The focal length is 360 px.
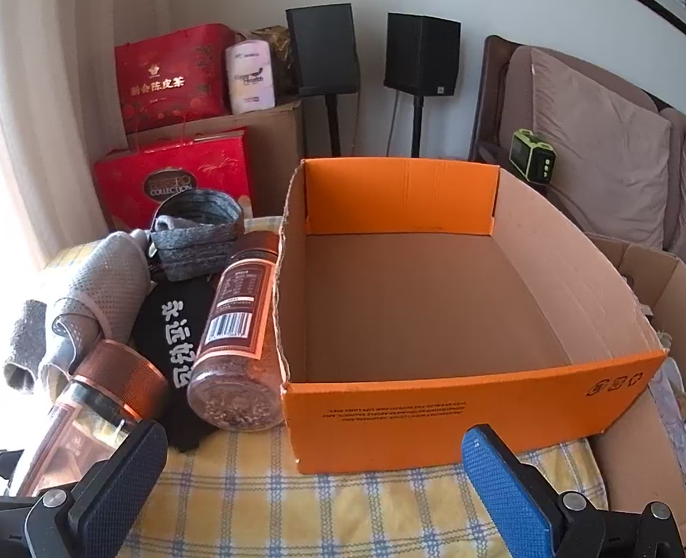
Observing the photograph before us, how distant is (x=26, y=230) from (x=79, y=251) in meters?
0.094

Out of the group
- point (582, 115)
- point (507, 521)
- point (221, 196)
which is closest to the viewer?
point (507, 521)

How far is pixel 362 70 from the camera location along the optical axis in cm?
89.6

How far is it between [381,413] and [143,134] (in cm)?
74.2

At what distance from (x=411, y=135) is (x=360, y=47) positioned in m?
0.307

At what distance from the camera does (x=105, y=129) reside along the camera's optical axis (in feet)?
1.948

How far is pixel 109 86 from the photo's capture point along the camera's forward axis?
54.3 cm

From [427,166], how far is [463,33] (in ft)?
2.708

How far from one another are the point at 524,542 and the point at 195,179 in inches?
27.69

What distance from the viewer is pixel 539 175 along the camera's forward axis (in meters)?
0.636

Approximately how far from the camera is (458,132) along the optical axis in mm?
1029

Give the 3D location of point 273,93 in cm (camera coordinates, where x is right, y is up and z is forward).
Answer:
(-14.0, 40.1, 68.0)

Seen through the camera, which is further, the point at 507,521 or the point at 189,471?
the point at 189,471

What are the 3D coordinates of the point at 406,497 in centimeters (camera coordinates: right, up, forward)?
(4.0, -12.7, 18.0)

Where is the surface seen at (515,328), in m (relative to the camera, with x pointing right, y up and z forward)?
(0.158, -0.041, 0.296)

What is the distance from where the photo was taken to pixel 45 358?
170 millimetres

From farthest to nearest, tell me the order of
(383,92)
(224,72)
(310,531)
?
1. (383,92)
2. (224,72)
3. (310,531)

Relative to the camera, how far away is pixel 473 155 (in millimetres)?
1001

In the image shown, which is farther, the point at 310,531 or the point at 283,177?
the point at 283,177

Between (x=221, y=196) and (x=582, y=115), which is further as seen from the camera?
(x=582, y=115)

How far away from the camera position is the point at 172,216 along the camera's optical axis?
36.4cm

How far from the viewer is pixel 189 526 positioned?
0.510ft

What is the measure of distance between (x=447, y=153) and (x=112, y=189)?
0.955 meters
